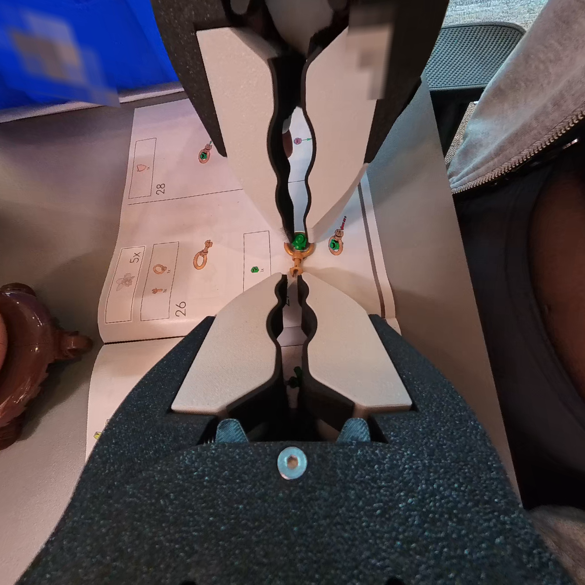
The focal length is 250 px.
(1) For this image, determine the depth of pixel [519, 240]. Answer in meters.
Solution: Roughly 0.176 m from the viewpoint.
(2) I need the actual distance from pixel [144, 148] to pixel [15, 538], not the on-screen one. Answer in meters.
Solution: Close to 0.252 m.
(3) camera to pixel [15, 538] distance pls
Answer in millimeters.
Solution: Its depth is about 128 mm.
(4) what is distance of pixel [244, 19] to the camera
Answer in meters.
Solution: I'd estimate 0.088 m.
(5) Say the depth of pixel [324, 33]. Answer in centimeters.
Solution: 8.5 cm, roughly.
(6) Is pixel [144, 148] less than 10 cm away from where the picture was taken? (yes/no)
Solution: no
